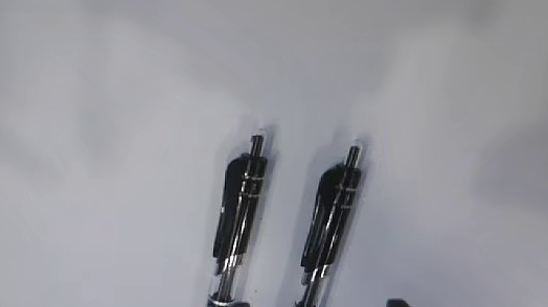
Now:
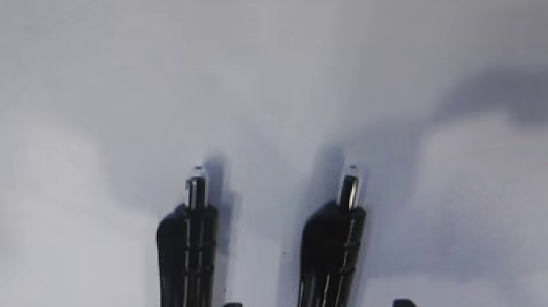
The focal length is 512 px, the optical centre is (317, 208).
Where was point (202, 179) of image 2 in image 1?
[262, 137]
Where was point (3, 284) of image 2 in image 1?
[115, 195]
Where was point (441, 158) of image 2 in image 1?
[413, 143]
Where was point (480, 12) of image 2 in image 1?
[443, 55]
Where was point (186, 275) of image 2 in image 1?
[241, 197]
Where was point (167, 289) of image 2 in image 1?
[228, 206]
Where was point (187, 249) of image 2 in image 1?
[245, 180]
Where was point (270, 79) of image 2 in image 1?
[313, 80]
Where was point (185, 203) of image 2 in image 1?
[248, 151]
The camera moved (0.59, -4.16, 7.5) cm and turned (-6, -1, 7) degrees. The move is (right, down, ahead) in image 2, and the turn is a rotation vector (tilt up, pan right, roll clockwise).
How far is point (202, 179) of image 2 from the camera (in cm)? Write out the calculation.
Same point in image 1: (262, 137)
Lens distortion: small
Without the rotation = (262, 137) rotated by (6, 1, -7) degrees = (258, 89)
Disparity in y = 89 - 179 = -90 px
Pixels from centre = 89 - 208 = -119 px
Depth = (focal length * move down - pixels from centre * move ahead) / disparity = (512 * (-4.16) - (-119) * 7.5) / (-90) = (-2129.92 - (-892.5)) / (-90) = -1237.42 / (-90) = 13.7 cm
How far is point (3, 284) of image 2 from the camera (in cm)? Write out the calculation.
Same point in image 1: (115, 195)
Lens distortion: small
Without the rotation = (115, 195) rotated by (6, 1, -7) degrees = (121, 166)
Disparity in x = 121 - 3 = 118 px
Pixels from centre = 121 - 317 = -196 px
Depth = (focal length * move right - pixels from centre * move ahead) / disparity = (512 * 0.59 - (-196) * 7.5) / 118 = (302.08 - (-1470)) / 118 = 1772.08 / 118 = 15.0 cm
